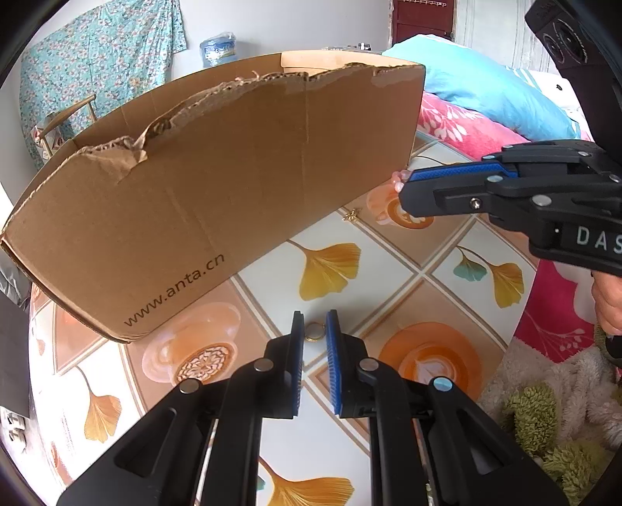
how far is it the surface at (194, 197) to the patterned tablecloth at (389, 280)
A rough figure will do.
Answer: About 4 in
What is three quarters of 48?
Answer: It's 36.
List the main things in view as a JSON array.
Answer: ["cardboard box", "patterned tablecloth", "black grippers", "ring", "small gold-coloured item", "blue pillow", "pink floral bedding", "floral curtain", "water bottle", "chair", "hand"]
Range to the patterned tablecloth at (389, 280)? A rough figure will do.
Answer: About 5 in
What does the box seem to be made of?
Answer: It seems to be made of brown corrugated cardboard.
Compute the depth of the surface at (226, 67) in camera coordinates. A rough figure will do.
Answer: About 7 in
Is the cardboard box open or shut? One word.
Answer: Open
